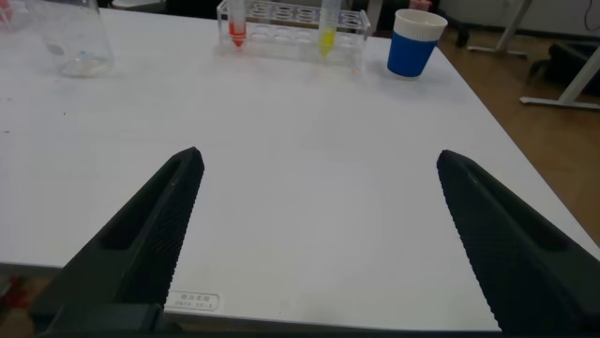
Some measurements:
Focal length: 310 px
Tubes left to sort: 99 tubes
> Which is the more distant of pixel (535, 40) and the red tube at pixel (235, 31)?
pixel (535, 40)
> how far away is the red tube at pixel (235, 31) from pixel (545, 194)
471 mm
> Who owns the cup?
I can't tell from the photo.
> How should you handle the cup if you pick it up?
Grip it gently around the sides and keep it upright, so it isn't crushed or tipped over.
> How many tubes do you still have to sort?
I still have 99 tubes to sort.
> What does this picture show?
Two dark gripper fingers reach over a white table that holds a clear rack with tubes of red and yellow colour, a blue and white cup and a clear container.
